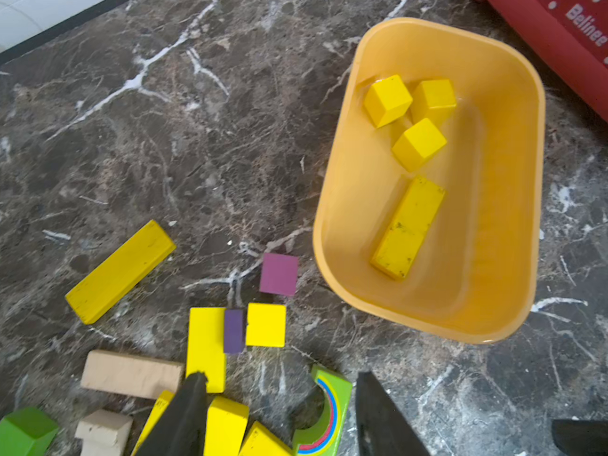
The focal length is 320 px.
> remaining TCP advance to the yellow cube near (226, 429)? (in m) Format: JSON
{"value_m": 0.075}
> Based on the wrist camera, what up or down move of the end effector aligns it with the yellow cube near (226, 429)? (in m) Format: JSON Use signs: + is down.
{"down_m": 0.147}
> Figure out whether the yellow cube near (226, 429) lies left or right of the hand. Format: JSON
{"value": "left"}
